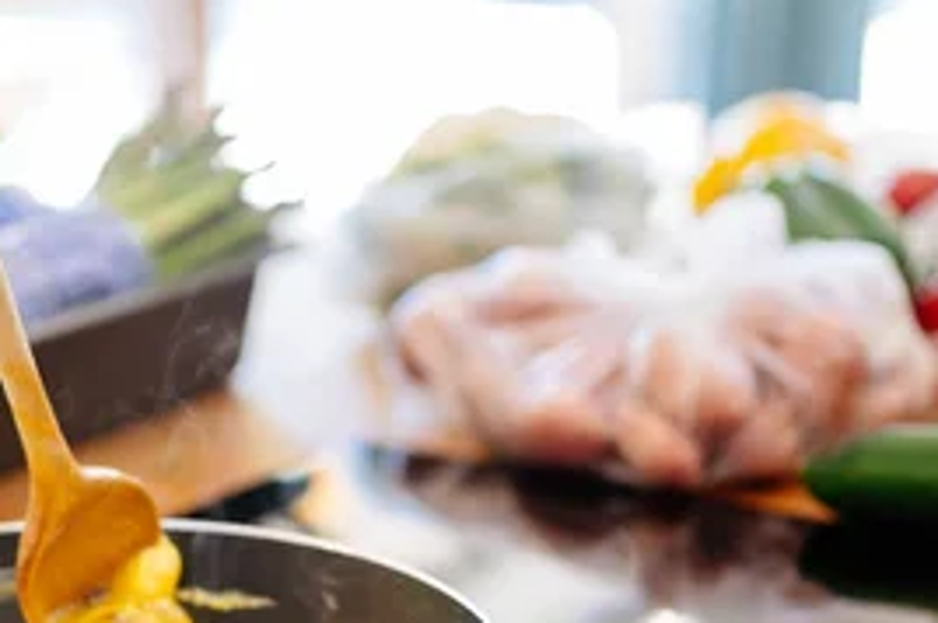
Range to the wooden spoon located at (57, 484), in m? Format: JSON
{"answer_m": 0.91}
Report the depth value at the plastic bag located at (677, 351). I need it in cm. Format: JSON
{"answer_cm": 107}
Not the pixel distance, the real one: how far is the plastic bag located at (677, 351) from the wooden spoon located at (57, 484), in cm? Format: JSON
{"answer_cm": 27}
